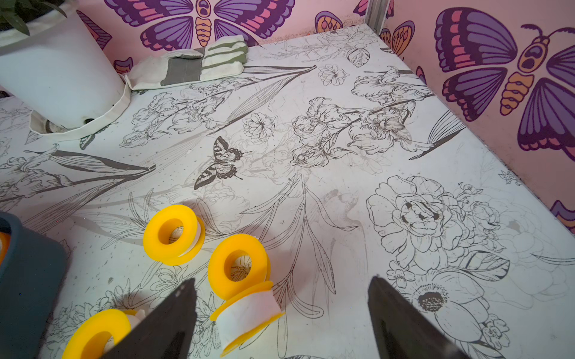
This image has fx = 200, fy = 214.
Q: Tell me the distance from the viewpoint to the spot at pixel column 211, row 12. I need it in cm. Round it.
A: I'd estimate 43 centimeters.
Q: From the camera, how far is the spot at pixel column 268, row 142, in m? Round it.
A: Its depth is about 0.31 meters.
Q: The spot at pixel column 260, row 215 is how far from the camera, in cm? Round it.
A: Around 25 centimeters.
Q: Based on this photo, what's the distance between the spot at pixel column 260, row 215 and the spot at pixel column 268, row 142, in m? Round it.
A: The distance is about 0.11 meters.
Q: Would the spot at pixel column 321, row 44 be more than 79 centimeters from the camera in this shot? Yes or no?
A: no
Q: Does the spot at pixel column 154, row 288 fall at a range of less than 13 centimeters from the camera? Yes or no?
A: no
